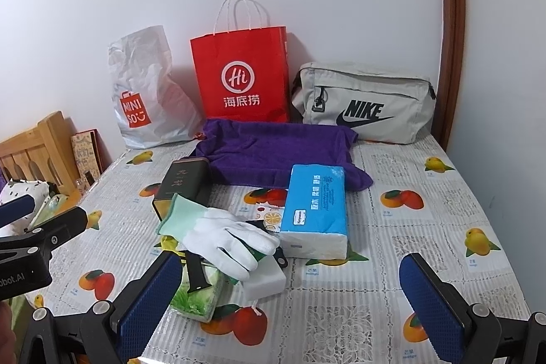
If a sideways scanning beam hits the blue tissue pack after the mint-green cuff, is it travelling toward the left or right?
right
Suppose the mint-green cuff gets flicked horizontally so it crosses the whole picture before leaving. Does it go right or left?
right
